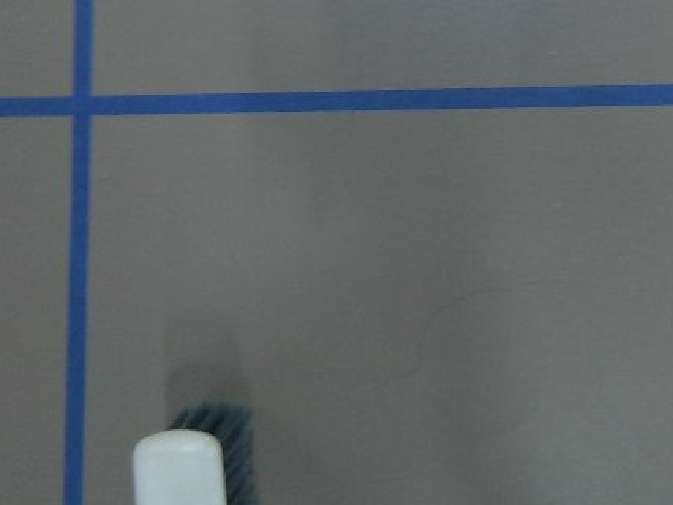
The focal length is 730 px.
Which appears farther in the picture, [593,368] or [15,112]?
[15,112]

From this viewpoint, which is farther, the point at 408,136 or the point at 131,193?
the point at 131,193

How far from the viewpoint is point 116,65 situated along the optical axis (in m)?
0.38

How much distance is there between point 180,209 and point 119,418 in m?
0.11

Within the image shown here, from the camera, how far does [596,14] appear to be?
1.080 ft

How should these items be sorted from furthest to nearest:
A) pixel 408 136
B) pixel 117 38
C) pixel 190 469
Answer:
pixel 117 38 → pixel 408 136 → pixel 190 469

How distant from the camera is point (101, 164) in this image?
0.38 m

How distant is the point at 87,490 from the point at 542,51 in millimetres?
310

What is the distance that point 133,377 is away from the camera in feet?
1.24

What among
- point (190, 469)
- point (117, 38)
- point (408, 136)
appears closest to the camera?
point (190, 469)

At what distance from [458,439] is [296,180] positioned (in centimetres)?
14.7

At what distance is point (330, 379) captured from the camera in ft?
1.18

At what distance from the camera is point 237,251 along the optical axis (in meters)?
0.37

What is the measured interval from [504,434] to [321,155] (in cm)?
16.0

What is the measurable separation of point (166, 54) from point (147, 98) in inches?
0.95

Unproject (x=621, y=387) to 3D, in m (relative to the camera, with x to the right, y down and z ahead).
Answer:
(0.132, 0.063, 0.334)

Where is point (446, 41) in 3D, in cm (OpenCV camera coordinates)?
(5.3, -10.2, 34.3)

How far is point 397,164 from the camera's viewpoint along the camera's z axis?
35.0 cm

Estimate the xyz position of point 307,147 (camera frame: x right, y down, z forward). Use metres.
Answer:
(-0.014, -0.052, 0.359)

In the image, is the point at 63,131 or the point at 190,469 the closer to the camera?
the point at 190,469

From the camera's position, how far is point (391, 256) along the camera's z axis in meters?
0.35

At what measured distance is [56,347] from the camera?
0.39 metres

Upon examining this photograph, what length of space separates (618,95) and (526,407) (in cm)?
15.3
